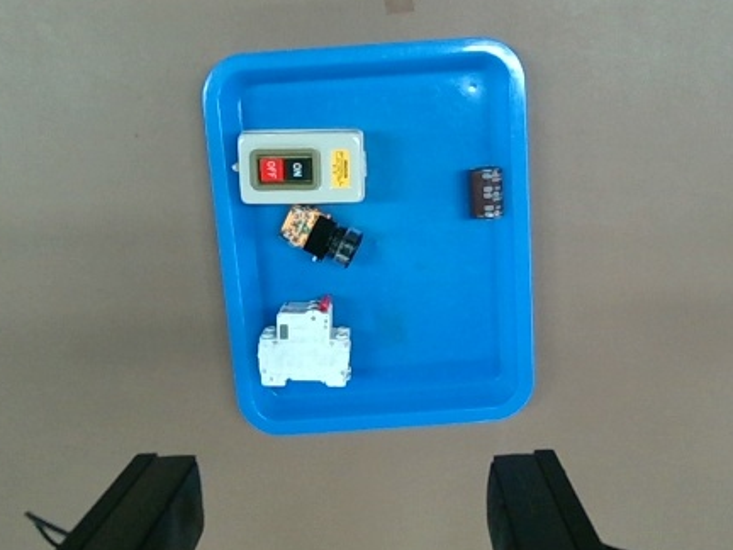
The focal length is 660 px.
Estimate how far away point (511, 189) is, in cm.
55.1
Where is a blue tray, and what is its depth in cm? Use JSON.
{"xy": [433, 296], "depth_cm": 59.2}
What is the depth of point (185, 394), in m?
0.609
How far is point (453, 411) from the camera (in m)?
0.584
